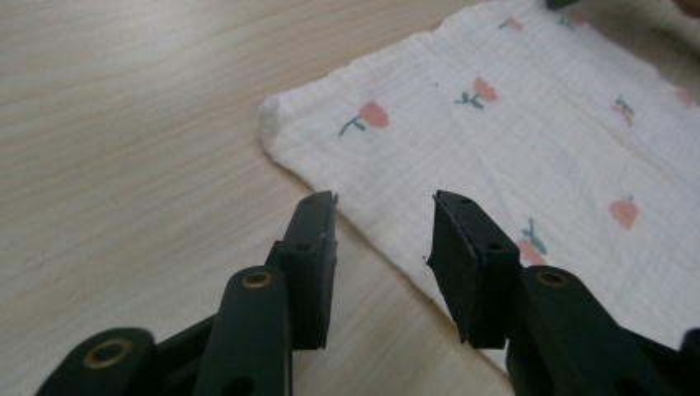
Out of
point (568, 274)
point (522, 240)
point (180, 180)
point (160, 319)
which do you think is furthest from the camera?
point (522, 240)

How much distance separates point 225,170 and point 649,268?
0.207 metres

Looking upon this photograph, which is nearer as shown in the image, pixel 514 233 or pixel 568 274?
pixel 568 274

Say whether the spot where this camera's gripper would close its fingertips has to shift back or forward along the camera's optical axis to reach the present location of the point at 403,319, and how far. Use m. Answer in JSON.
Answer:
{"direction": "forward", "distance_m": 0.021}

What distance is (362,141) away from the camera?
0.556 ft

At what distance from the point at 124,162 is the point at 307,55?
103mm

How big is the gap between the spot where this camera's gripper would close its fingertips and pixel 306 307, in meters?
0.046

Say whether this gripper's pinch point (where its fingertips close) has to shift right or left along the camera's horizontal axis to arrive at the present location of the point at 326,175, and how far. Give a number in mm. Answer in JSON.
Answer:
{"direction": "left", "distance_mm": 20}

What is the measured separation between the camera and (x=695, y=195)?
0.699 ft

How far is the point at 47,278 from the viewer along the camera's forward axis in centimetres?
11.2

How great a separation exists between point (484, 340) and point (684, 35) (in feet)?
1.316

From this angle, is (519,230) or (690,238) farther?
(690,238)

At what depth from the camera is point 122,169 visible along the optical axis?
13.5 cm

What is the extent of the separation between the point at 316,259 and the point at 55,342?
91 millimetres

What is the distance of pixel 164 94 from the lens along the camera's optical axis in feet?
0.509

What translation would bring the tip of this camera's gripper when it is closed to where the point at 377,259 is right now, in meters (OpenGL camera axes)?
(0.001, -0.017, -0.029)

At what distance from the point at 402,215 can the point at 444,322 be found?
46 millimetres

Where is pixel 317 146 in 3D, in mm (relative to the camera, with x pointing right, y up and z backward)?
(-15, 24, -162)

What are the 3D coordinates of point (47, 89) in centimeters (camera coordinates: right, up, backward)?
(-12.2, 4.4, -14.3)

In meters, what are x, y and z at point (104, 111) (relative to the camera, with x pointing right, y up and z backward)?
(-0.100, 0.035, -0.144)

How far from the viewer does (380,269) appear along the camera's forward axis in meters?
0.141

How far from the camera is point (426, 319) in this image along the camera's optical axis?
0.448ft

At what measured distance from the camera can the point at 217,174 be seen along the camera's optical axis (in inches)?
5.64

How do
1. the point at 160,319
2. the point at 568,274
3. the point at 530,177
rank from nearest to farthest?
the point at 568,274
the point at 160,319
the point at 530,177

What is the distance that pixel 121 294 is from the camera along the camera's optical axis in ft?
0.378

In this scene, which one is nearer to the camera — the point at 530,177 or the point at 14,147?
the point at 14,147
